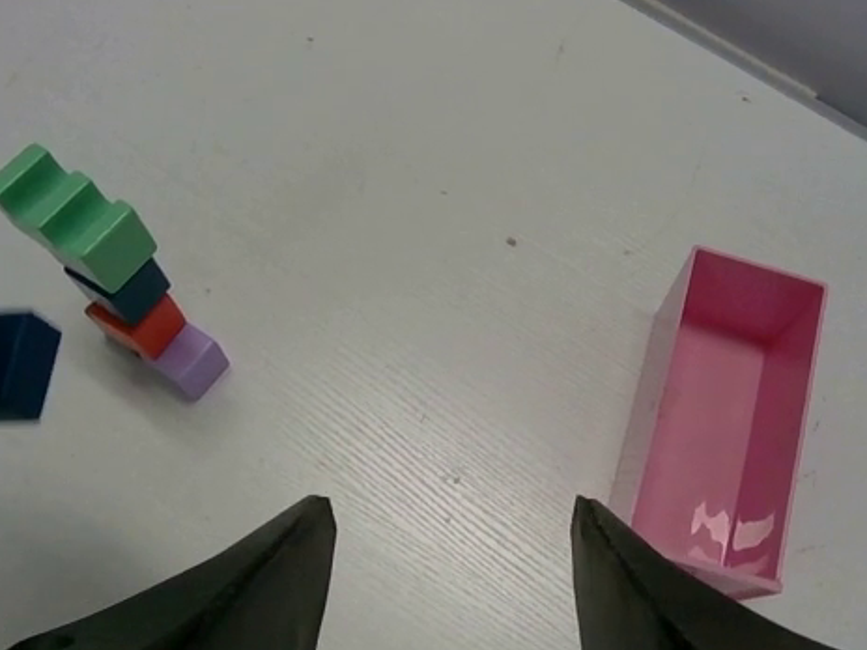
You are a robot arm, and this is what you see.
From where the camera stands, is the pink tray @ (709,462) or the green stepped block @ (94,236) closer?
the green stepped block
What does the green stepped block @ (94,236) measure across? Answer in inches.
1.3in
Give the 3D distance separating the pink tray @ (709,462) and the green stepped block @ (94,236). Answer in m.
0.329m
